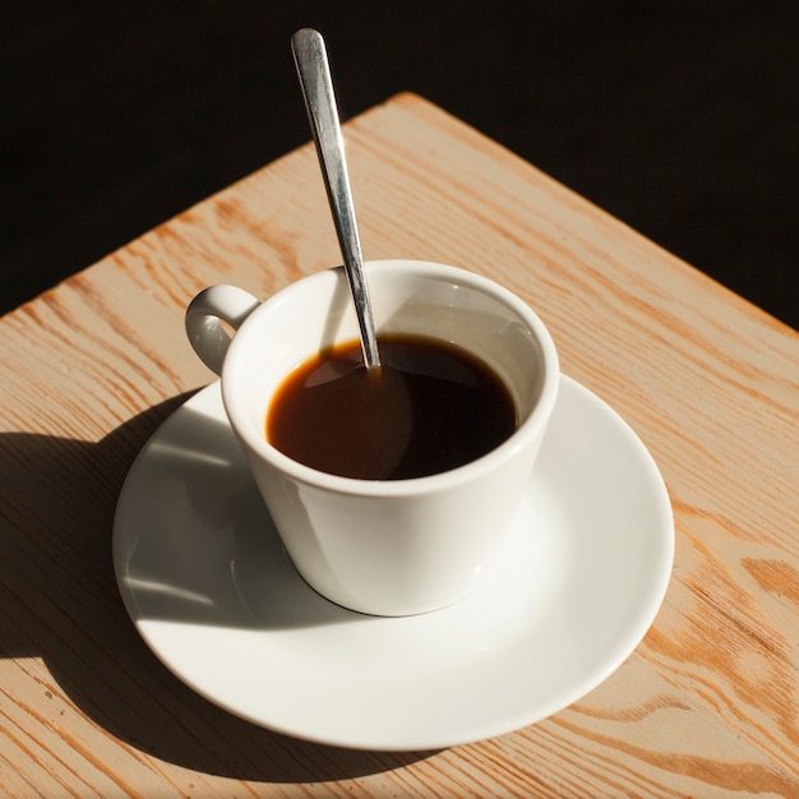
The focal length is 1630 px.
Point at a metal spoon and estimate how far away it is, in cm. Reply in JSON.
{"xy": [335, 174], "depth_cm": 43.5}
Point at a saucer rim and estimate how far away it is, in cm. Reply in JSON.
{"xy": [457, 737], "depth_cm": 39.5}
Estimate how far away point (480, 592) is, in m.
0.44
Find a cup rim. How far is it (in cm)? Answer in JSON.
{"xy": [400, 484], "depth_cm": 39.0}
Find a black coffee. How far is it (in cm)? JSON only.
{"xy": [391, 410], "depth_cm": 43.9}
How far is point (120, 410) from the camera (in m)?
0.51
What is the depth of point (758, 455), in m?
0.49
